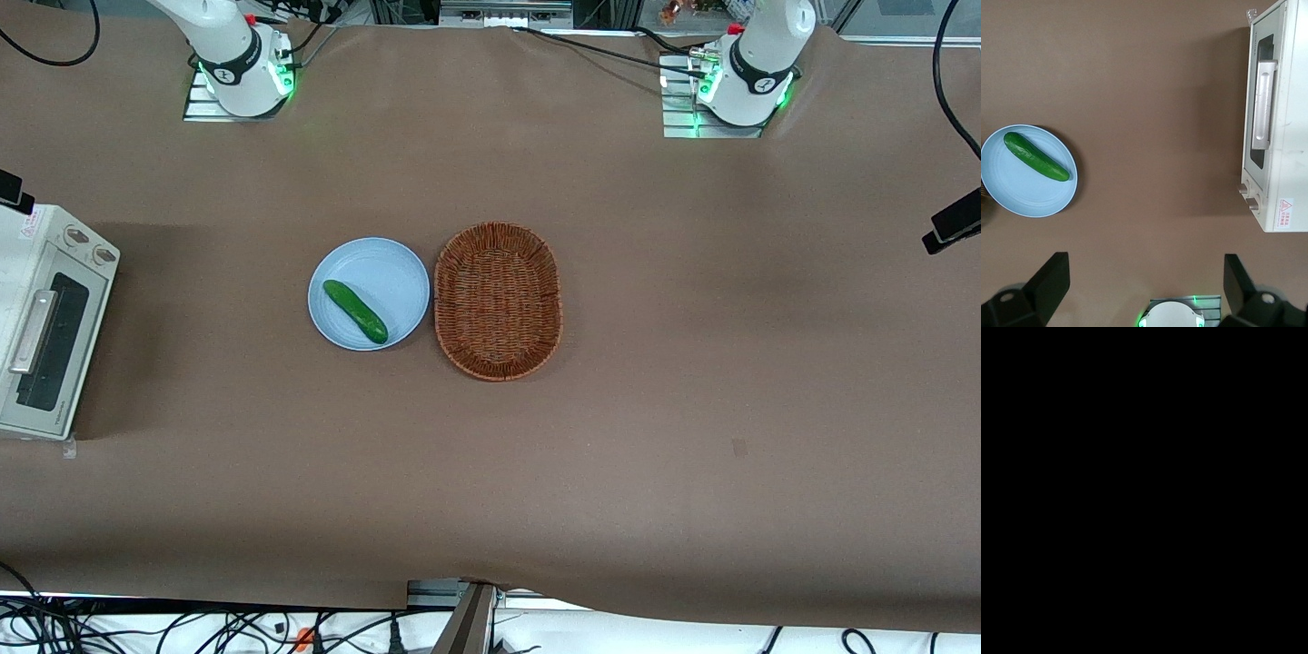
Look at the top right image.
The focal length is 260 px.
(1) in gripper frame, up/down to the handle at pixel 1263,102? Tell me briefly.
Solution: Moving 0.114 metres up aligns it.
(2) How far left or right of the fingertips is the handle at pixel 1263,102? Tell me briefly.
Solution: Approximately 0.152 metres to the right.
